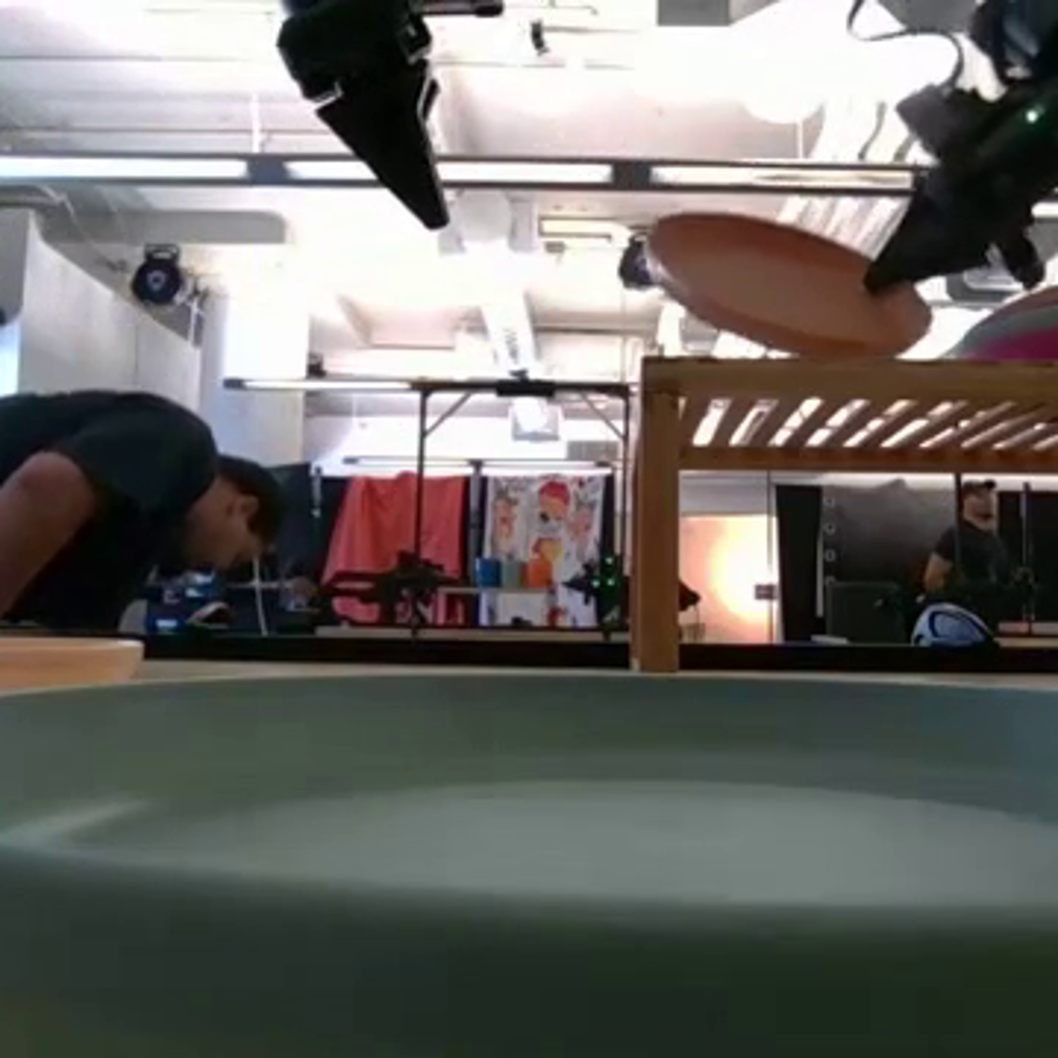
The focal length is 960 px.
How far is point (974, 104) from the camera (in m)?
0.61
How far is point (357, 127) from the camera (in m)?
0.47
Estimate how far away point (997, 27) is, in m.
0.62
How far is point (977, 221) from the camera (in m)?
0.63
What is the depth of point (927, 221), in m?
0.62
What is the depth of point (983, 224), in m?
0.63
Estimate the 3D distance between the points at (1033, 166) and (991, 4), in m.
0.12
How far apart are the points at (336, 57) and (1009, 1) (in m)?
0.45
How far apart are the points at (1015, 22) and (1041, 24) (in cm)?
2.1
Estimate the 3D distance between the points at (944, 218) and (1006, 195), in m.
0.04
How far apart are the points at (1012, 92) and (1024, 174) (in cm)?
5.7
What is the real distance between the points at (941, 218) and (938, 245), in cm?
2.0
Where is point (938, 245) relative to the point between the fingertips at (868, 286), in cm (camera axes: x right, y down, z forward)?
3.2, -1.5, -4.4
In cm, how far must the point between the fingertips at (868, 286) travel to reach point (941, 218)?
6.2
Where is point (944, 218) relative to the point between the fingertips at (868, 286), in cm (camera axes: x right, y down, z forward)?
3.7, -3.3, -4.0
